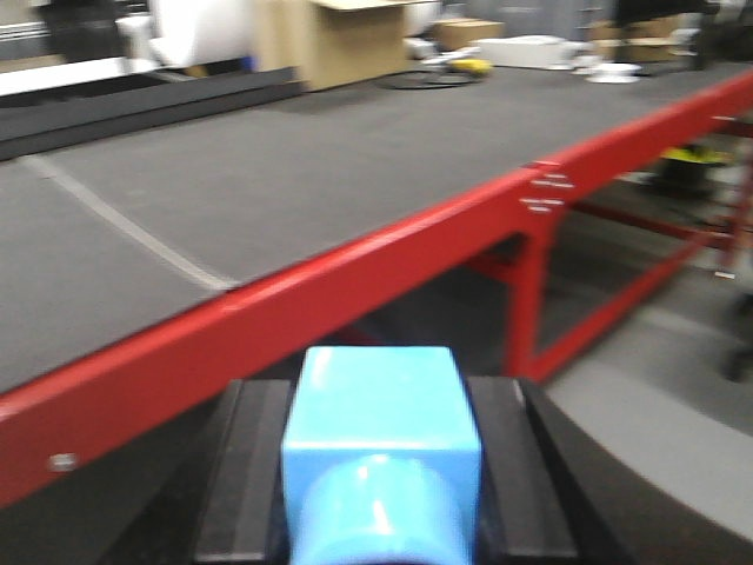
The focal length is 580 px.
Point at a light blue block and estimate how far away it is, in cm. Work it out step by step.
Pixel: (384, 412)
Edges: (281, 455), (482, 455)
Size in the image = 482 − 281 = 201 px
True size ≈ 3.1 cm
Depth = focal length × true size / size in the image = 580 × 3.1 / 201 = 8.9 cm
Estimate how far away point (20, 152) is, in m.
1.258
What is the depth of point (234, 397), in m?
0.108
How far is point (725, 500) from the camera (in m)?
1.278
